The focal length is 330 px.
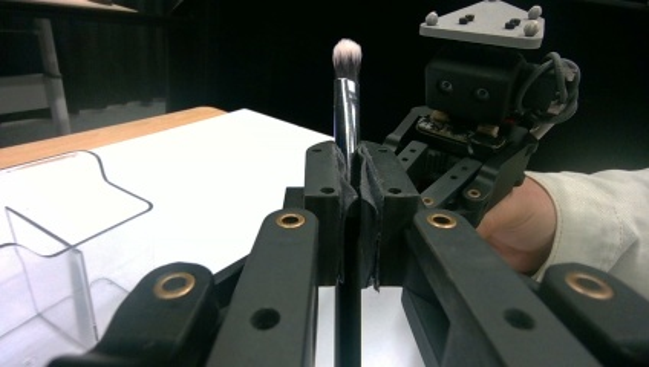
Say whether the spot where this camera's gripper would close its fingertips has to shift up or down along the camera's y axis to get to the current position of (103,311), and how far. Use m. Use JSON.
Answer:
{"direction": "down", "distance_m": 0.064}

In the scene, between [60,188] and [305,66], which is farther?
[305,66]

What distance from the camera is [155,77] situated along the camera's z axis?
2426 millimetres

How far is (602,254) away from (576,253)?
0.053 feet

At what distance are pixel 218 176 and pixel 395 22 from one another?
29.34 inches

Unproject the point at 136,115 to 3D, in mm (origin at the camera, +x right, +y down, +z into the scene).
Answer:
(-1273, -462, 2256)

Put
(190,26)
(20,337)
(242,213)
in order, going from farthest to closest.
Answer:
(190,26) > (242,213) > (20,337)

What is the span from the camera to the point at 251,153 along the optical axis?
1.615 feet

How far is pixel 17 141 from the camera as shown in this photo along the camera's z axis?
164.0 centimetres

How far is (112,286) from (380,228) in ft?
0.550

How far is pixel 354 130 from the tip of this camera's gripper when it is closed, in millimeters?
26

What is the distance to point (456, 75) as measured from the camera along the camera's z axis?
174mm

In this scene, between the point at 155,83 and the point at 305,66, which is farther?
the point at 155,83

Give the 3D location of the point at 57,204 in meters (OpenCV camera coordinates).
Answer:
(-0.160, 0.013, 0.198)

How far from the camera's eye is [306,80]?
1.142 meters

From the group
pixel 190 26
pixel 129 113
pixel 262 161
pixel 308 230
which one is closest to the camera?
pixel 308 230

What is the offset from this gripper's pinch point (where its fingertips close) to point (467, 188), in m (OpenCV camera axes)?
(0.058, -0.004, 0.044)

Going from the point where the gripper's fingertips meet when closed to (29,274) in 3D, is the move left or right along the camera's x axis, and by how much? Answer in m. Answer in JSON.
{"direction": "left", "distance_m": 0.132}

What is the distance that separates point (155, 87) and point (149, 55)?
0.234 metres

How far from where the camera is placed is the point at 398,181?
0.284 ft

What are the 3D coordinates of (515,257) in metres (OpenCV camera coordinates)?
(0.130, 0.051, 0.223)

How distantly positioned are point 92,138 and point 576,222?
1.860ft

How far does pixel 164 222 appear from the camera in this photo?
312mm

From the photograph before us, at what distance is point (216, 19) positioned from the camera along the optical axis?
128.9 cm

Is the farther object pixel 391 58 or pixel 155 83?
pixel 155 83

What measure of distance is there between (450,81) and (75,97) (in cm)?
246.1

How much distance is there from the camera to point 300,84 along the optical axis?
3.812 ft
